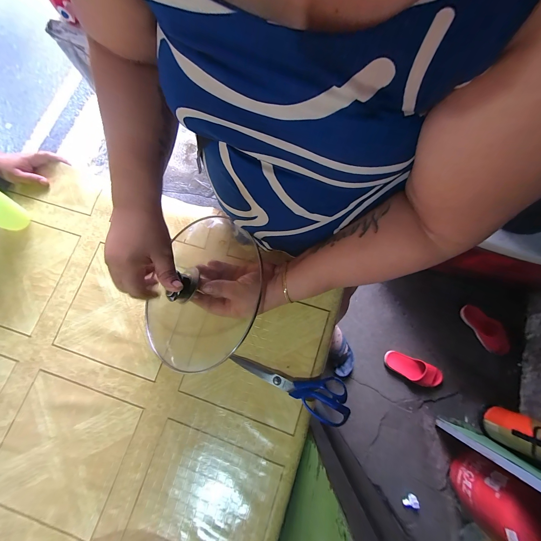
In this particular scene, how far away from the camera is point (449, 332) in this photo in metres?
1.100

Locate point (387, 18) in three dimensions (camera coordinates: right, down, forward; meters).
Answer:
(0.059, -0.127, 0.122)

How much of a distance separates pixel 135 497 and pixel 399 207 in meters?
0.597

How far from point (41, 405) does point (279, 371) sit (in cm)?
43.0

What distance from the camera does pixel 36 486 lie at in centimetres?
40.5

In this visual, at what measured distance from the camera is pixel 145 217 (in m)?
0.314

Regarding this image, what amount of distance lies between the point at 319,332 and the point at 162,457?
0.340 metres

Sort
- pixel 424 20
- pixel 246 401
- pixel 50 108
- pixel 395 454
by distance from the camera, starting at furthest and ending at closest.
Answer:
1. pixel 50 108
2. pixel 395 454
3. pixel 246 401
4. pixel 424 20

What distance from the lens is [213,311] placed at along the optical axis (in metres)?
0.373

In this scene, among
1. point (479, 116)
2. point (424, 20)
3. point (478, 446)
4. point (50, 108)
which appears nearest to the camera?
point (424, 20)

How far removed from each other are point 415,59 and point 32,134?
259.5 cm

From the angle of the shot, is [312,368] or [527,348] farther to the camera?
[527,348]

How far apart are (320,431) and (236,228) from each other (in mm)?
362

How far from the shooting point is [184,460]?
407 millimetres

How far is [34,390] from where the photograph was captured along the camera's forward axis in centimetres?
44.7

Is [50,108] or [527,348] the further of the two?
[50,108]

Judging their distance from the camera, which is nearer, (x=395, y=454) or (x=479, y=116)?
(x=479, y=116)

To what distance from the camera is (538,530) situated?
60.9cm

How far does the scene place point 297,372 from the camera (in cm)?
40.9

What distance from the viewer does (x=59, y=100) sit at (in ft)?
6.256

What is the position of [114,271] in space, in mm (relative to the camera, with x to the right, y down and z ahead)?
(-201, 2, 313)

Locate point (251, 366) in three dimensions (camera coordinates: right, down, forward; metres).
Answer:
(-0.033, 0.165, 0.417)

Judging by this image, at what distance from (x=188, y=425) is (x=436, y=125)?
51.2cm
